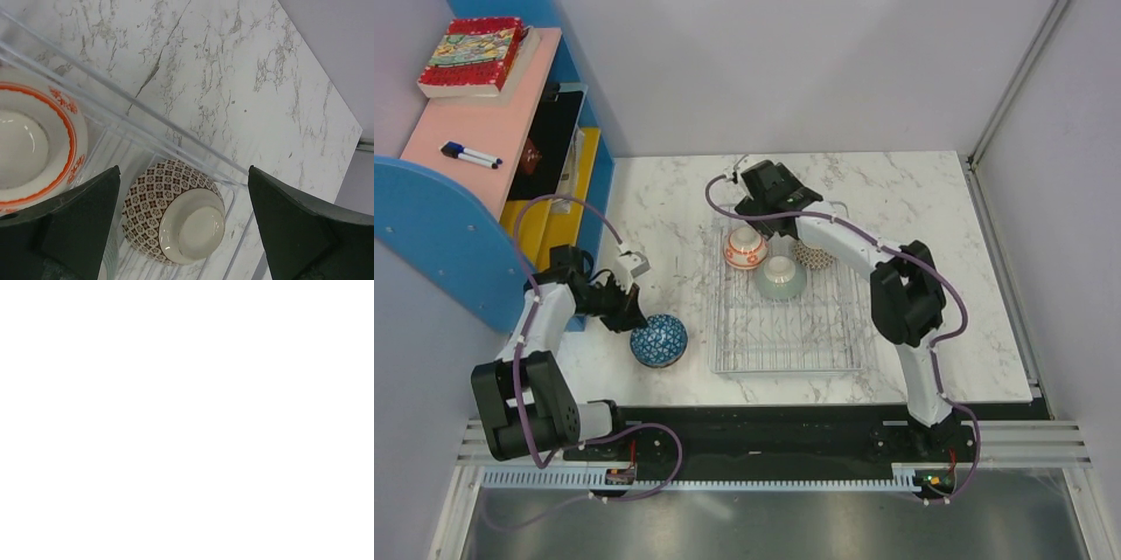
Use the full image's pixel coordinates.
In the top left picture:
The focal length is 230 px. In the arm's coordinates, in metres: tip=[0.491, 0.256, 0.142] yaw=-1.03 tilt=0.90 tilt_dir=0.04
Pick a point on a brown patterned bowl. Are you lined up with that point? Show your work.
Brown patterned bowl: at (158, 193)
Spot straight below the gripper: (126, 150)
Error right in the picture ~ 0.011 m
Error up in the picture ~ -0.034 m
Picture right, in the arm's axes = (cos(yaw), sin(yaw)) = (cos(-1.03), sin(-1.03)) = (0.515, -0.857)
Picture up, in the arm's axes = (-sin(yaw), cos(yaw)) = (0.857, 0.515)
Move = error right * picture right + error up * picture up = 0.011 * (0.515, -0.857) + (-0.034) * (0.857, 0.515) = (-0.023, -0.027) m
Target = tip + move = (0.491, 0.256) + (-0.023, -0.027) = (0.468, 0.229) m
Distance to move = sqrt((-0.023)**2 + (-0.027)**2) = 0.035 m
Lined up (within 0.02 m)? 0.035 >= 0.02, so no
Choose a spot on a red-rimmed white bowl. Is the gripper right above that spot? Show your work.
Red-rimmed white bowl: at (29, 146)
Spot straight below the gripper: (126, 150)
Error right in the picture ~ -0.084 m
Error up in the picture ~ 0.019 m
Picture right, in the arm's axes = (cos(yaw), sin(yaw)) = (cos(-1.03), sin(-1.03)) = (0.515, -0.857)
Picture up, in the arm's axes = (-sin(yaw), cos(yaw)) = (0.857, 0.515)
Move = error right * picture right + error up * picture up = -0.084 * (0.515, -0.857) + 0.019 * (0.857, 0.515) = (-0.027, 0.082) m
Target = tip + move = (0.491, 0.256) + (-0.027, 0.082) = (0.464, 0.338) m
Distance to move = sqrt((-0.027)**2 + 0.082**2) = 0.086 m
Lined up (within 0.02 m)? 0.086 >= 0.02, so no
